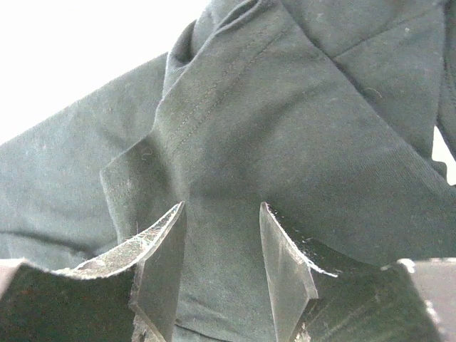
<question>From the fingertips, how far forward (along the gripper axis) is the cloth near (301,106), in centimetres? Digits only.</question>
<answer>4</answer>
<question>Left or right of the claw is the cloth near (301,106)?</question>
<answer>right</answer>
